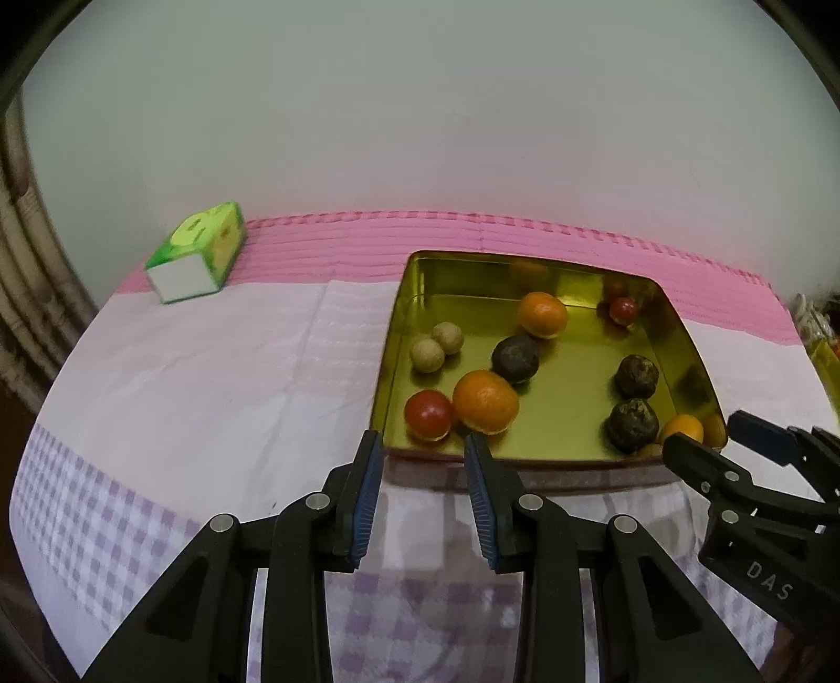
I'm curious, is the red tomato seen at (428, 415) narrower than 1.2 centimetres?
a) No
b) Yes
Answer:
a
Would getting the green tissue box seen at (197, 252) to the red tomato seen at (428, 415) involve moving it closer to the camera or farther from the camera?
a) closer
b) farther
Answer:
a
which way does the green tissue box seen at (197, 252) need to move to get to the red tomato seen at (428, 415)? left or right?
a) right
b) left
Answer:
a
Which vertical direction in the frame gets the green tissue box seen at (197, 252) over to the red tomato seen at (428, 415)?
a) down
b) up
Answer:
a
